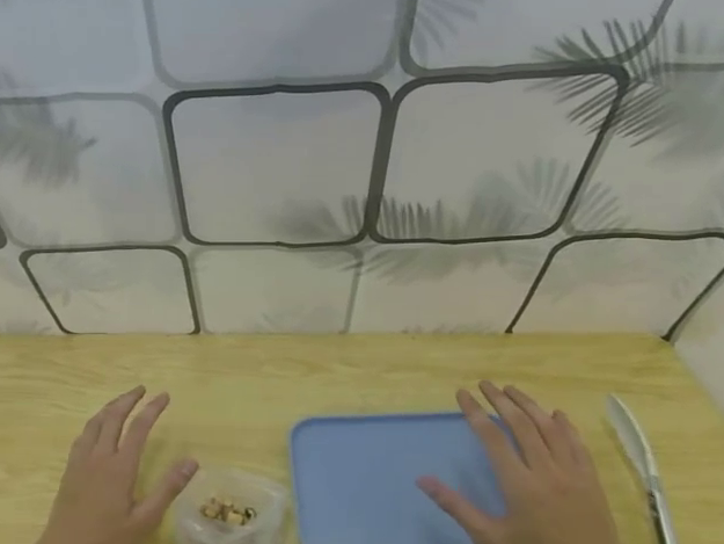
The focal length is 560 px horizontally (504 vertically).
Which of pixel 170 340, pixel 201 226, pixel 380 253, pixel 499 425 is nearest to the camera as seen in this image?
pixel 499 425

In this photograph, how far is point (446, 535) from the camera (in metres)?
0.559

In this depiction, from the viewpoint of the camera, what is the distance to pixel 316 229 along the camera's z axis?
582 mm

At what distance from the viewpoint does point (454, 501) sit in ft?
1.524

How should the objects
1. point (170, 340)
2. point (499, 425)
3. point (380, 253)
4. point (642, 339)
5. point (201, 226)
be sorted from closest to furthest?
point (499, 425) → point (201, 226) → point (380, 253) → point (170, 340) → point (642, 339)

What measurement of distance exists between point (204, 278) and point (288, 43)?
30.2 cm

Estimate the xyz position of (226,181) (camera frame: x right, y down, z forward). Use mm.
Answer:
(-127, -96, 518)

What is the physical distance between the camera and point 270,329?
70.7 centimetres

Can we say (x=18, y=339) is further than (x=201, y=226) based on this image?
Yes

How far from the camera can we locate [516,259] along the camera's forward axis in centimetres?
66.8

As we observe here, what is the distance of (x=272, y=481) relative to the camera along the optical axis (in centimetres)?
55.6

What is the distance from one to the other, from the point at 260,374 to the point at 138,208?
268mm

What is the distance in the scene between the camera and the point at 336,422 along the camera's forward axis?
62.2cm

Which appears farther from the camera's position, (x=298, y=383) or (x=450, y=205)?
(x=298, y=383)

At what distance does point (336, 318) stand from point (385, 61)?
0.353 meters

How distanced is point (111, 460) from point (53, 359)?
0.930 ft

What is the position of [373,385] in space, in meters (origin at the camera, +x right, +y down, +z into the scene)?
(0.011, 0.146, 0.670)

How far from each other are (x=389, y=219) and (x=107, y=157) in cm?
28.6

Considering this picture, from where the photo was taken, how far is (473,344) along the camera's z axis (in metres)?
0.760

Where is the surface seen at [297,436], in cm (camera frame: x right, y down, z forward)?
(-6.9, 19.8, 60.4)

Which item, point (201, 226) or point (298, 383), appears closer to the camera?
point (201, 226)

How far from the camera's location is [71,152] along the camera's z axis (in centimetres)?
46.9

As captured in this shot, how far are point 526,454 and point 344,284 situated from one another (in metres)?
0.269
